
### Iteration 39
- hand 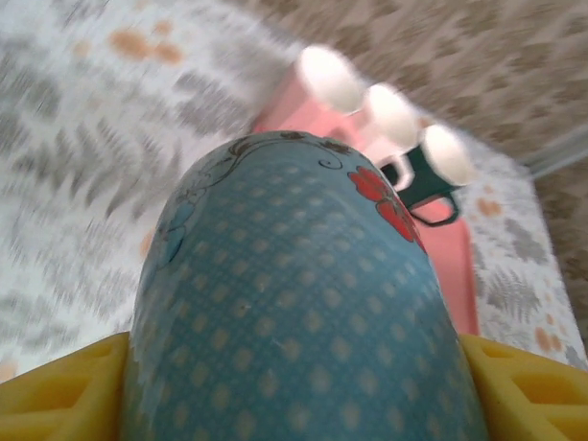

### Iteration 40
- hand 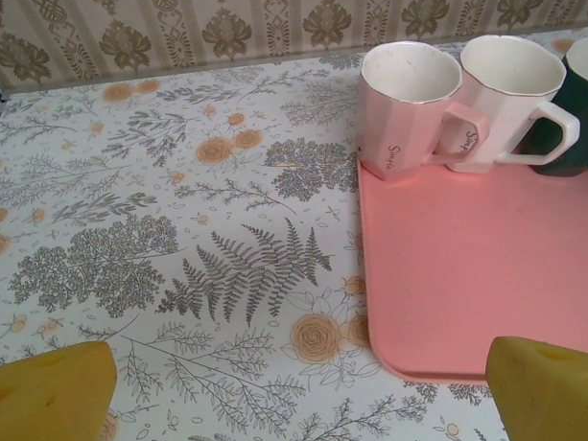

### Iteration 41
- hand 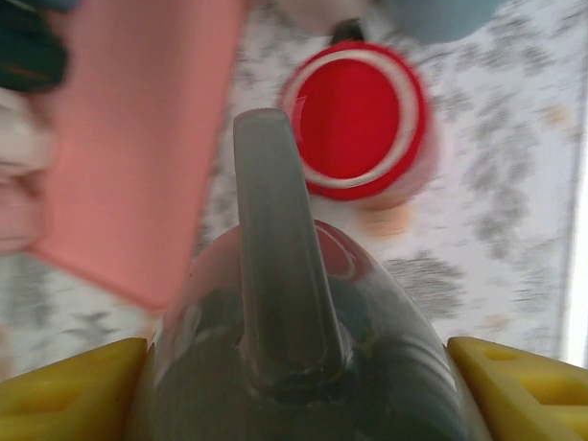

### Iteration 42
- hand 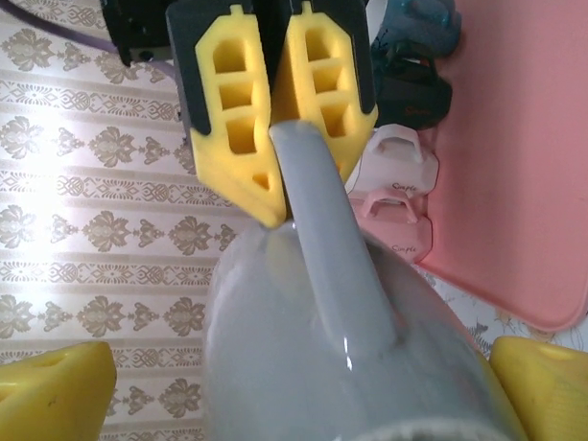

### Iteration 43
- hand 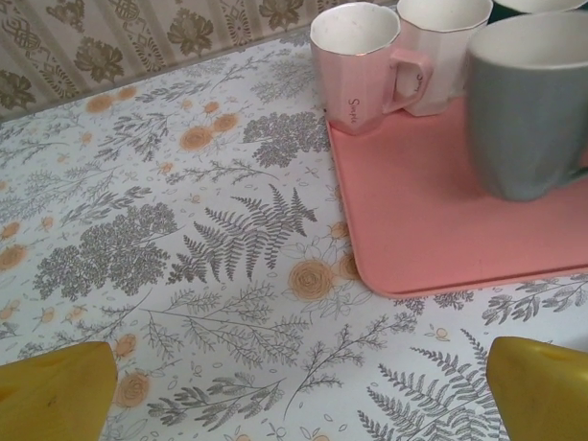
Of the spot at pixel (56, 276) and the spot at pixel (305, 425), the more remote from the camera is the spot at pixel (56, 276).
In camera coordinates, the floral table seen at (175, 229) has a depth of 15.3 inches.
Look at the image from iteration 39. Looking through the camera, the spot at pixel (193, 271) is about 2.8 inches away.
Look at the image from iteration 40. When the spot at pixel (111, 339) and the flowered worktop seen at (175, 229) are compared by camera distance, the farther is the flowered worktop seen at (175, 229).
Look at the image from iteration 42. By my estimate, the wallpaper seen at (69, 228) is 23.8 inches from the camera.
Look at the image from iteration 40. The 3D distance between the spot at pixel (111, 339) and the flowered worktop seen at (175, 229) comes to 4.5 inches.
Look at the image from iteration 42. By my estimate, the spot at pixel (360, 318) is 2.7 inches from the camera.
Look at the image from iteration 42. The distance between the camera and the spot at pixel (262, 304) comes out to 3.6 inches.
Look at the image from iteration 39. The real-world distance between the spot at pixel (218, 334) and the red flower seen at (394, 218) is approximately 1.9 inches.
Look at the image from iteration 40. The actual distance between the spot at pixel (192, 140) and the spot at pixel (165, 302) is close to 7.8 inches.
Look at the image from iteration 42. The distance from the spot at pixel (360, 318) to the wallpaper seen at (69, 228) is 25.8 inches.
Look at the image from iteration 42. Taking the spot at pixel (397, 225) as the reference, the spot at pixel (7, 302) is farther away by 6.1 inches.
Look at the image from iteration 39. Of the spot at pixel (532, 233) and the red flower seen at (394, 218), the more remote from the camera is the spot at pixel (532, 233).
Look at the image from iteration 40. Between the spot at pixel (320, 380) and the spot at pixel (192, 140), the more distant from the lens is the spot at pixel (192, 140).
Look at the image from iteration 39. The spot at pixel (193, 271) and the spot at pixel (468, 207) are 25.9 inches apart.
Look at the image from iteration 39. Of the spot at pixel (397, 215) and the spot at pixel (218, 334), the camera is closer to the spot at pixel (218, 334).
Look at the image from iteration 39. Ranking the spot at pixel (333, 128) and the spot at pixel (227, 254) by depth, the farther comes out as the spot at pixel (333, 128).
